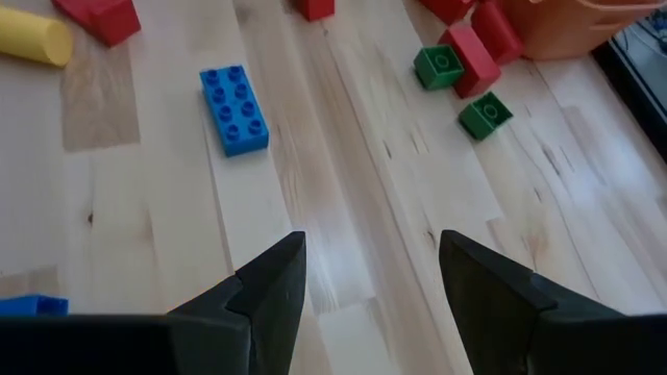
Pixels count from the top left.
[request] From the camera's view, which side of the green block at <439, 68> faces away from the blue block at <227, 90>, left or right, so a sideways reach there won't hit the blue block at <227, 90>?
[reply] right
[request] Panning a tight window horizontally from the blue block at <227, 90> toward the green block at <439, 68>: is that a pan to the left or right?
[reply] right
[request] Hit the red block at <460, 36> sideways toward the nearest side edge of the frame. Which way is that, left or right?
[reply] right
